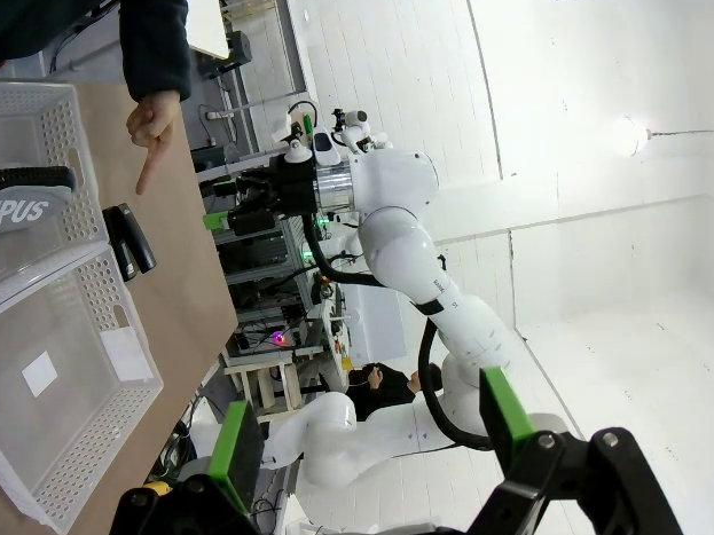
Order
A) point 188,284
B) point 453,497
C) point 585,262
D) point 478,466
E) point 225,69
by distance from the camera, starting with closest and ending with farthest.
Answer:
point 188,284, point 453,497, point 478,466, point 225,69, point 585,262

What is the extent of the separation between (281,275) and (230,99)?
1.959 m

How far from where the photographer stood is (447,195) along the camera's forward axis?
3820mm

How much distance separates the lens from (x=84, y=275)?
0.470 metres

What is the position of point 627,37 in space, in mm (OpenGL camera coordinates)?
(2609, 2240, -2972)

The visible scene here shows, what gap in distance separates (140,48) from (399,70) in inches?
130.91

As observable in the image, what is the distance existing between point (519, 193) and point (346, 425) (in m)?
3.463

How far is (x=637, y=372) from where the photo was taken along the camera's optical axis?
303.8 centimetres

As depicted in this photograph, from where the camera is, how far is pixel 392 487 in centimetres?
282.3

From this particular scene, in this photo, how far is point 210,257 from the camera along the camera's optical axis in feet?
3.054

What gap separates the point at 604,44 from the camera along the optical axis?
3.048m

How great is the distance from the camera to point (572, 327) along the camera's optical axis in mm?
4032

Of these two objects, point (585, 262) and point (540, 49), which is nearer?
point (540, 49)

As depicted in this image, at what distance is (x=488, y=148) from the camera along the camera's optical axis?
11.827 ft

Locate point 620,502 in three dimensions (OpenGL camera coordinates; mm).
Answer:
(60, -53, -70)

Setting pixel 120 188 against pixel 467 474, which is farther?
pixel 467 474

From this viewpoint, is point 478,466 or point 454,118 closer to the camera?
point 478,466

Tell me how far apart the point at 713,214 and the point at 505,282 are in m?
2.715

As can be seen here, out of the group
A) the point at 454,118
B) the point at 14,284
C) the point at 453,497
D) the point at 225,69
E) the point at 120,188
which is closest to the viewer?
the point at 14,284

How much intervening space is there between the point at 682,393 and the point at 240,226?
3.691 m

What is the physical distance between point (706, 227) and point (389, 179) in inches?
198.85

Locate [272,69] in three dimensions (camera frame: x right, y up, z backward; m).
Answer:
(-0.748, 1.752, -3.349)

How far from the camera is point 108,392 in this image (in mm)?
489
